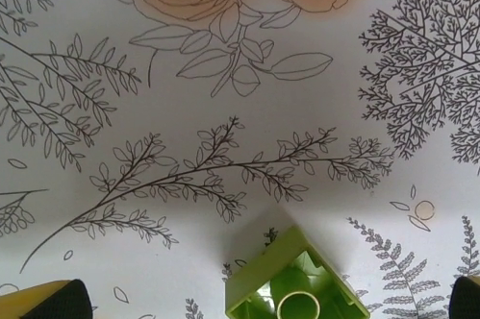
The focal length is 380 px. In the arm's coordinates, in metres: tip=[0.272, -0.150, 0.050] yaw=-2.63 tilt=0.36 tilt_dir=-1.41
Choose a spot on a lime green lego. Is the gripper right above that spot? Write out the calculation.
Lime green lego: pixel (288, 300)
Spot straight below the gripper: (257, 252)
Error right in the picture ≈ 0.009 m
Error up in the picture ≈ -0.015 m
Picture right, in the arm's axes = (cos(yaw), sin(yaw)) = (cos(-2.63), sin(-2.63)) = (-0.872, -0.490)
Picture up, in the arm's axes = (-sin(yaw), cos(yaw)) = (0.490, -0.872)
Move = error right * picture right + error up * picture up = 0.009 * (-0.872, -0.490) + (-0.015) * (0.490, -0.872) = (-0.015, 0.009) m
New position = tip + move = (0.272, -0.150) + (-0.015, 0.009) = (0.257, -0.141) m
Distance to move = sqrt((-0.015)^2 + 0.009^2) = 0.017 m
Lined up (within 0.02 m)? 0.017 < 0.02, so yes
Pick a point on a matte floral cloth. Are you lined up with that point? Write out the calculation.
Matte floral cloth: pixel (174, 95)
Spot straight below the gripper: (257, 252)
Error right in the picture ≈ -0.025 m
Error up in the picture ≈ 0.052 m
Picture right, in the arm's axes = (cos(yaw), sin(yaw)) = (cos(-2.63), sin(-2.63)) = (-0.872, -0.490)
Picture up, in the arm's axes = (-sin(yaw), cos(yaw)) = (0.490, -0.872)
Move = error right * picture right + error up * picture up = -0.025 * (-0.872, -0.490) + 0.052 * (0.490, -0.872) = (0.047, -0.033) m
New position = tip + move = (0.272, -0.150) + (0.047, -0.033) = (0.319, -0.183) m
Distance to move = sqrt(0.047^2 + (-0.033)^2) = 0.057 m
Lined up (within 0.02 m)? 0.057 >= 0.02, so no
